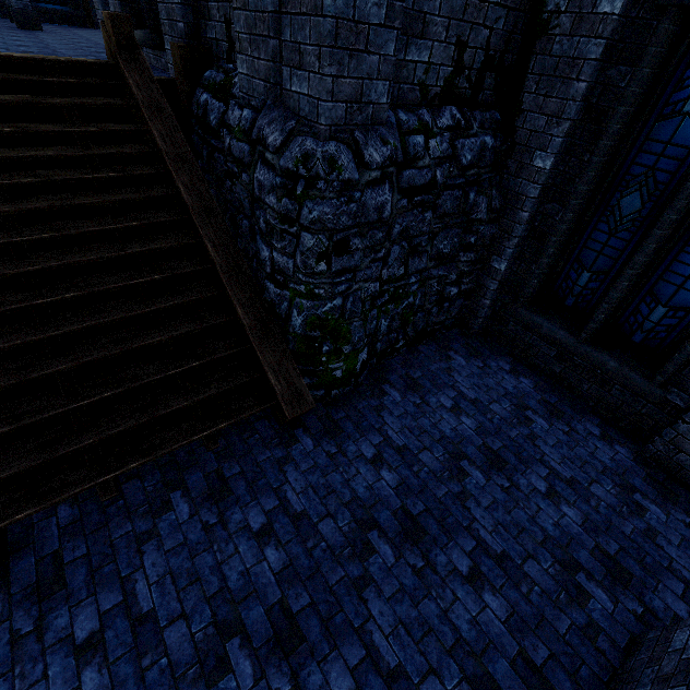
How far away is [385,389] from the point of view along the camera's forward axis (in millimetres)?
5187

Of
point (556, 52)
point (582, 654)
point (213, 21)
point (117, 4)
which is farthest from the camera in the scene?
point (117, 4)

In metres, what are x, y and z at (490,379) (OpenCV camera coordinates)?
(2.33, 0.55, 5.58)

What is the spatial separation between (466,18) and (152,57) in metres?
6.99

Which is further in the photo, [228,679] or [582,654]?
[582,654]

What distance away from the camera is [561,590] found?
3.41 meters

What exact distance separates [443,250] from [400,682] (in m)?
4.85

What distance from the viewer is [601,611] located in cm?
331

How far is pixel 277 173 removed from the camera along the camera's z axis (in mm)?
3756

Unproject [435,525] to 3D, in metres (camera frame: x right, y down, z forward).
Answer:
(0.97, 1.94, 3.76)

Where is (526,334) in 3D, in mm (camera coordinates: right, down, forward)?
(3039, -169, 5825)

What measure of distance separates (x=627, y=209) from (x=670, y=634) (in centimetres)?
455

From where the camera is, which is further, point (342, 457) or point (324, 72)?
point (342, 457)

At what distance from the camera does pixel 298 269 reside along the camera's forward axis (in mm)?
3961

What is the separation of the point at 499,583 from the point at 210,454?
3.33m

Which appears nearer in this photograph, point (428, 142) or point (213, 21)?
point (428, 142)

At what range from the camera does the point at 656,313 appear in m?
4.62

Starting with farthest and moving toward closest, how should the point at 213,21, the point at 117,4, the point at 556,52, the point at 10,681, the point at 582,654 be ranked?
the point at 117,4
the point at 213,21
the point at 556,52
the point at 582,654
the point at 10,681

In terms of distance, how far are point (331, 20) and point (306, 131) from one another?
2.82ft

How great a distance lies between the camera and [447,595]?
328 cm

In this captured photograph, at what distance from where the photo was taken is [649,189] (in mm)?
4283

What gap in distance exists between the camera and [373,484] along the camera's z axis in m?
4.04

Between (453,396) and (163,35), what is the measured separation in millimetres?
7479
